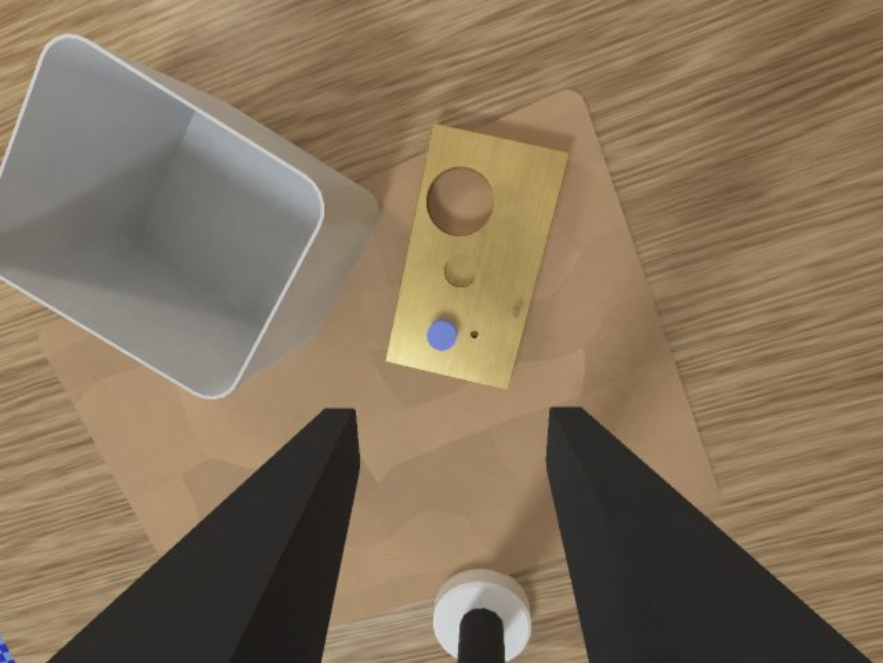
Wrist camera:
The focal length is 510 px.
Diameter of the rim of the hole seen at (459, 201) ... 2.0in
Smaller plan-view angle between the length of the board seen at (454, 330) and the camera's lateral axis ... 78°
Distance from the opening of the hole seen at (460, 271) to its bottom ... 0.4in
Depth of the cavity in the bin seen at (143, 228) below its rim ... 5.6in
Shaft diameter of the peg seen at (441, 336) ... 0.9in
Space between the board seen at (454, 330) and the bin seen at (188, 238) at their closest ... 1.2in
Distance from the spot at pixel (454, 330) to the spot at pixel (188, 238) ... 9.4in
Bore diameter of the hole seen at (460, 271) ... 1.0in
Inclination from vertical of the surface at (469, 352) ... 90°
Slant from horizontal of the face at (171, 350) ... 90°
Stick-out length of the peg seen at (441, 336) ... 0.4in
